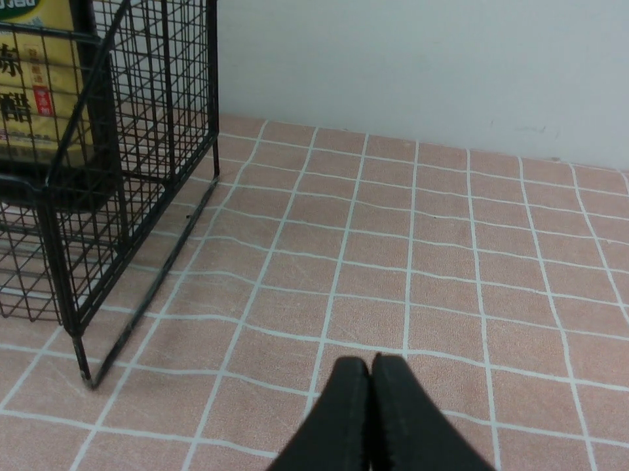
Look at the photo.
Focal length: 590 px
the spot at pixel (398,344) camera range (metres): 0.362
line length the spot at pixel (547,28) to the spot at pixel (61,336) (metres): 0.453
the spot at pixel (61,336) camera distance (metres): 0.351
